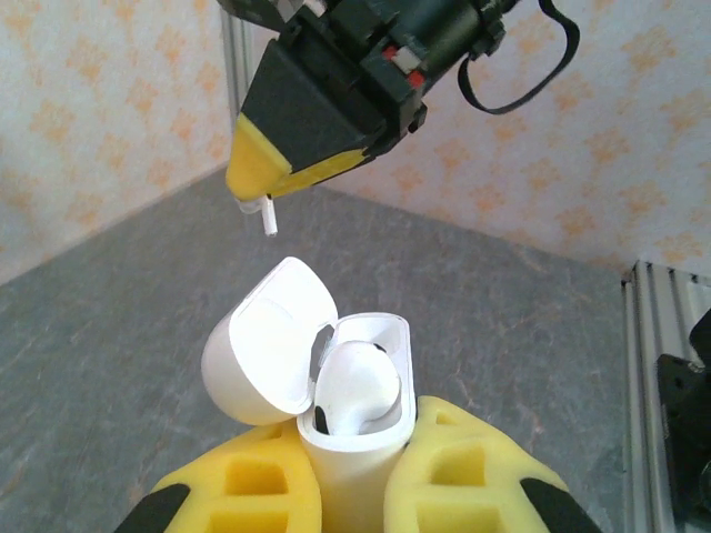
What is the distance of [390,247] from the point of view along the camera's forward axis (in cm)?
65.3

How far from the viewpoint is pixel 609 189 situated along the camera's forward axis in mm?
636

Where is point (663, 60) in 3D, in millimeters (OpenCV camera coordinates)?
(388, -256, 536)

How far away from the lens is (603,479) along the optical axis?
382 mm

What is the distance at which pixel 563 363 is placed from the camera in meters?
0.49

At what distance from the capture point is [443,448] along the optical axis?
0.07 meters

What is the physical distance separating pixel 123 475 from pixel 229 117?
26.11 inches

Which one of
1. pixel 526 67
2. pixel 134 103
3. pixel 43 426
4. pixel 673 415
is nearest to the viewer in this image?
pixel 43 426

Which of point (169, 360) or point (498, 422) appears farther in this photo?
point (169, 360)

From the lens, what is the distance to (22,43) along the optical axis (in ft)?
1.62

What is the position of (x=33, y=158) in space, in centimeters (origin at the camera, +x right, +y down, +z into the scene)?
(-39.5, -13.7, 54.0)

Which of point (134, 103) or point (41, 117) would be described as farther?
point (134, 103)

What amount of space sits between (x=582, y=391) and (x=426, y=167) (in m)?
0.43

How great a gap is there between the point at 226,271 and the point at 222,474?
1.762 feet

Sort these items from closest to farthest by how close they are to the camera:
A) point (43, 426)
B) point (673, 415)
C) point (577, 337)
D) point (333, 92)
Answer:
point (333, 92)
point (43, 426)
point (673, 415)
point (577, 337)

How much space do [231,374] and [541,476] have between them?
4.8 cm

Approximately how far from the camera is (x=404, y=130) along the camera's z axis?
0.22 meters

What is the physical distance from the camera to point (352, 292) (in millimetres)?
563

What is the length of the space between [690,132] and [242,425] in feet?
2.12

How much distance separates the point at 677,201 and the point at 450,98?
35.3 centimetres

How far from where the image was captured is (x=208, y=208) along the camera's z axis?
712 millimetres

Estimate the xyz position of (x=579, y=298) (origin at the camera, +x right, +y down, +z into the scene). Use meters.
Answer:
(0.308, 0.041, 0.584)

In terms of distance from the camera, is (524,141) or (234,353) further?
(524,141)
